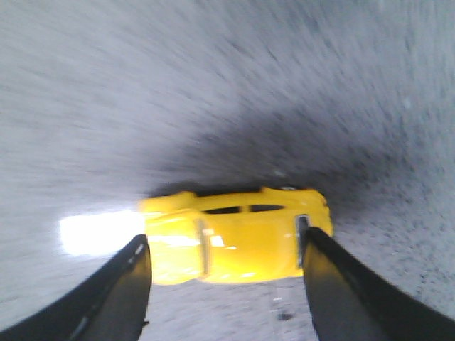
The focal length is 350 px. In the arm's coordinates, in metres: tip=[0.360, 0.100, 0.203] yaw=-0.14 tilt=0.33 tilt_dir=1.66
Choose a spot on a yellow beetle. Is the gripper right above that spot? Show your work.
Yellow beetle: pixel (237, 237)
Going straight down, the gripper lands at: (242, 224)
Offset right in the image ≈ -0.002 m
Offset up in the image ≈ -0.005 m
Image right, in the arm's axes = (cos(yaw), sin(yaw)) = (cos(-0.14), sin(-0.14)) = (0.990, -0.140)
Image up, in the arm's axes = (-sin(yaw), cos(yaw)) = (0.140, 0.990)
Move = offset right × image right + offset up × image up = -0.002 × (0.990, -0.140) + (-0.005) × (0.140, 0.990) = (-0.003, -0.005) m
Goal = tip + move = (0.360, 0.100) + (-0.003, -0.005) = (0.357, 0.095) m
Length of the move = √((-0.003)² + (-0.005)²) = 0.006 m
Lined up (within 0.02 m)? 0.006 < 0.02, so yes
